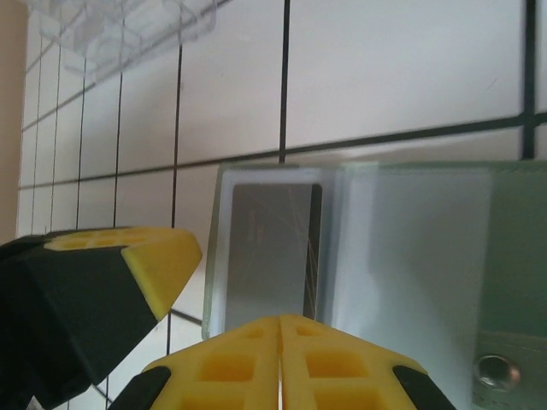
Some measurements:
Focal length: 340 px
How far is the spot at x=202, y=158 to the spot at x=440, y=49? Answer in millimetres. ~144 millimetres
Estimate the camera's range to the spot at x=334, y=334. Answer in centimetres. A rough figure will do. ~8 centimetres
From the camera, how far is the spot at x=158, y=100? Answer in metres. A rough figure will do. ~0.26 metres
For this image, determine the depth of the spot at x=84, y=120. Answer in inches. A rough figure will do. ~15 inches
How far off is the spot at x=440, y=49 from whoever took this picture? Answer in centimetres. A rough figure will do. ~12 centimetres
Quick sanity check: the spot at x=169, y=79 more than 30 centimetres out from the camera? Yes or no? no
